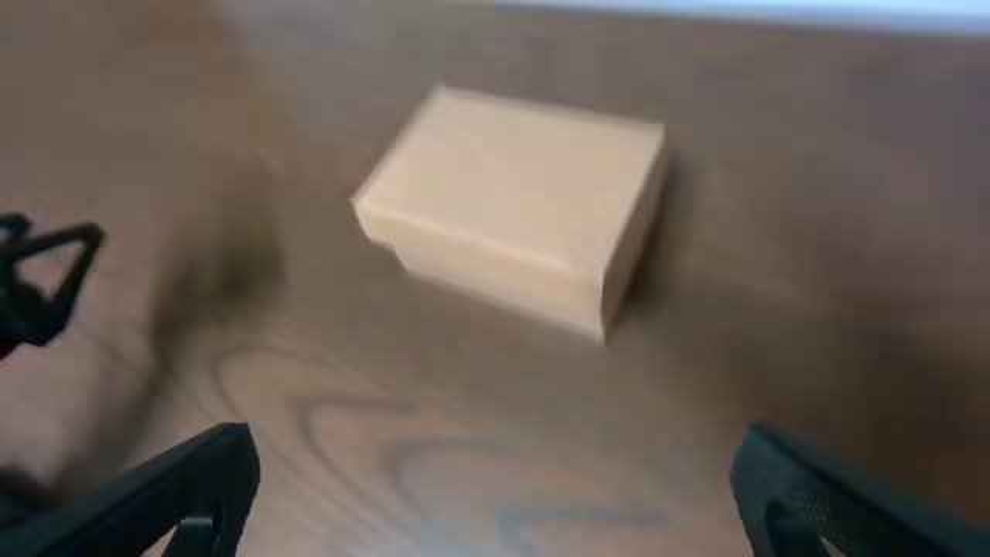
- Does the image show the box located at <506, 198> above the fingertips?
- Yes
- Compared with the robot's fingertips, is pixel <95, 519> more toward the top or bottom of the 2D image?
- Bottom
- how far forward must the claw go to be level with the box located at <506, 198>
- About 269 millimeters
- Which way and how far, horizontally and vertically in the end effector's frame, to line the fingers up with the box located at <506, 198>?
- Right 9 millimeters, down 25 millimeters
